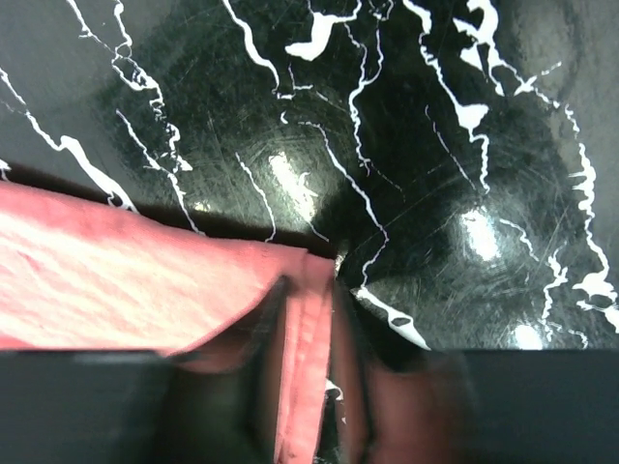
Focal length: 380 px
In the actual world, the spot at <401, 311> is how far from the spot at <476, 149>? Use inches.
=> 2.7 inches
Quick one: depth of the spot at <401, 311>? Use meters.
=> 0.150 meters
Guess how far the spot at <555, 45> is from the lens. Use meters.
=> 0.094 meters
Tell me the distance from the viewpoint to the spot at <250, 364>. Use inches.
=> 2.7 inches
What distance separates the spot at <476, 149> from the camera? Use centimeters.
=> 11.2 centimeters
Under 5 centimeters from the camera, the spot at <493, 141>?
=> nope
